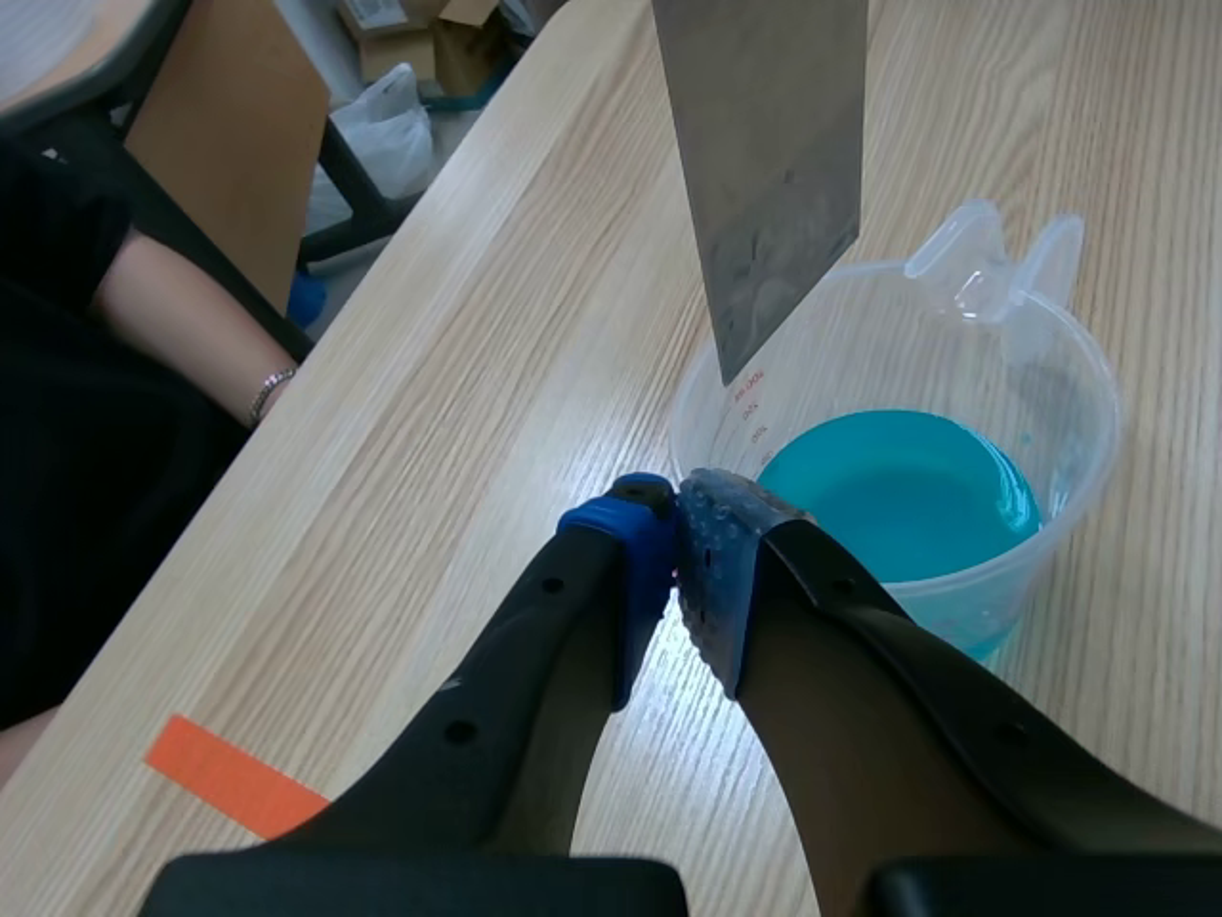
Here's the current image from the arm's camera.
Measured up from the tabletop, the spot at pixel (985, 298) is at 7.7cm.
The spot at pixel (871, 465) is 1.9cm above the tabletop.
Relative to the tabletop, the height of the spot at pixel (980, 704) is 15.1cm.
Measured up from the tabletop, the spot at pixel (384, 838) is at 17.5cm.
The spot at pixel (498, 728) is 16.6cm above the tabletop.
